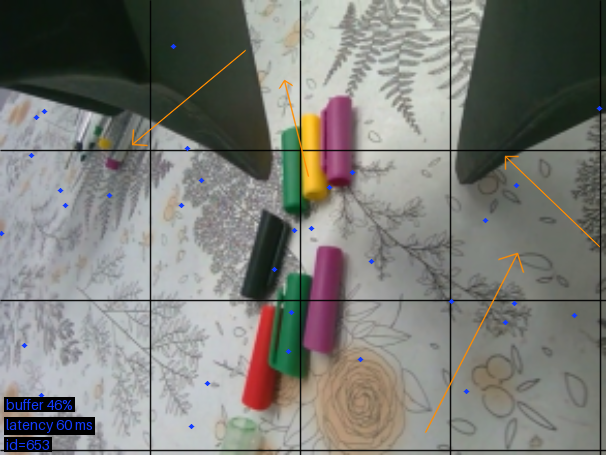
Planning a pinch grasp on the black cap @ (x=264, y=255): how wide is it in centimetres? ~1.5 cm
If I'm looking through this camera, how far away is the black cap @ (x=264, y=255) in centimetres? ~18.7 cm
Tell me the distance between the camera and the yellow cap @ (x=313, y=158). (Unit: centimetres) ~18.5 cm
